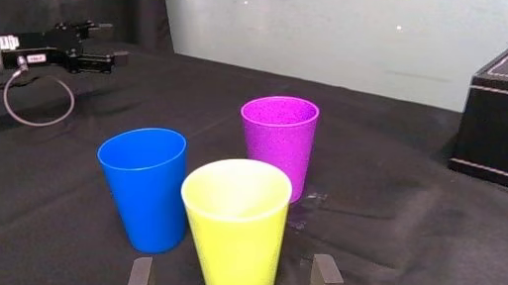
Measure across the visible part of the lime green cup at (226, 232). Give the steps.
True size ≈ 5.4 cm
Edge pixels: (190, 226), (282, 243)
Size in the image = √((282 - 190)² + (243 - 226)²) = 94 px
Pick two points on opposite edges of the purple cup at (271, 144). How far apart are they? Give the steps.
True size ≈ 5.5 cm
Edge pixels: (246, 139), (310, 153)
Size in the image = √((310 - 246)² + (153 - 139)²) = 66 px
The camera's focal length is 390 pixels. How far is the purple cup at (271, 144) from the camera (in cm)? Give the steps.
Depth = focal length · true size / size in the image = 390 · 5.5 / 66 = 32.5 cm
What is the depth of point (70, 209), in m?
0.358
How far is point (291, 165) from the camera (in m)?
0.318
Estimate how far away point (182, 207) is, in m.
0.294
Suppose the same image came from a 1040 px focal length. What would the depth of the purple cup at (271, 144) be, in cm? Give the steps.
Depth = focal length · true size / size in the image = 1040 · 5.5 / 66 = 86.7 cm
